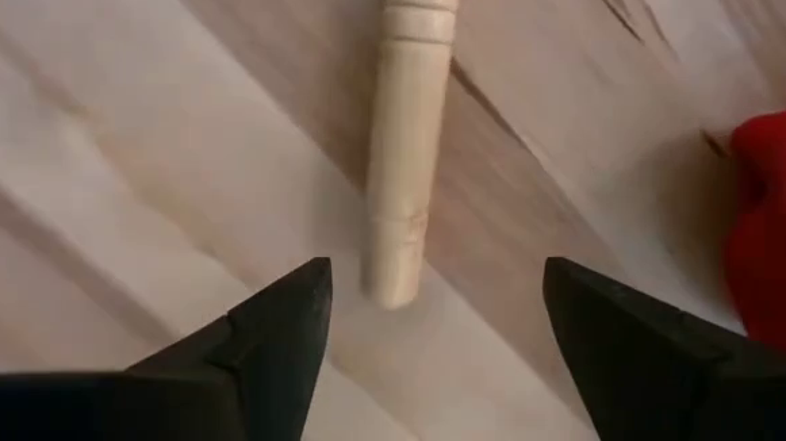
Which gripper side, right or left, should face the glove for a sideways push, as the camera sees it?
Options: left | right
right

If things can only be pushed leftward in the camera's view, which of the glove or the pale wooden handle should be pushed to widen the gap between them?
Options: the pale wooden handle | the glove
the pale wooden handle

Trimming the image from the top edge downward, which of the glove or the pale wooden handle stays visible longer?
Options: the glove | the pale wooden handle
the glove

